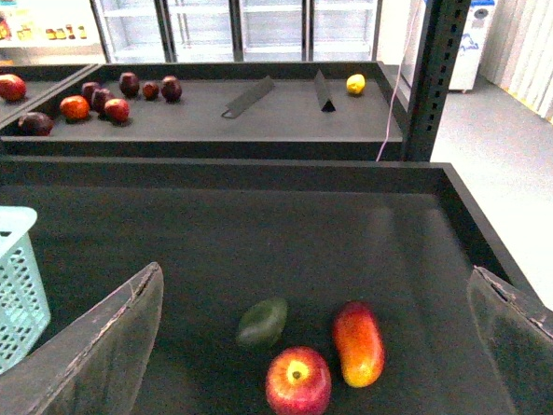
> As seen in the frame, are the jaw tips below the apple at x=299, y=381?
No
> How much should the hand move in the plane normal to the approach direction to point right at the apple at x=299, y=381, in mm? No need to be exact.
9 mm right and 326 mm down
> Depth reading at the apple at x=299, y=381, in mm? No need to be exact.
About 422 mm
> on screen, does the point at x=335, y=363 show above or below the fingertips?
Below
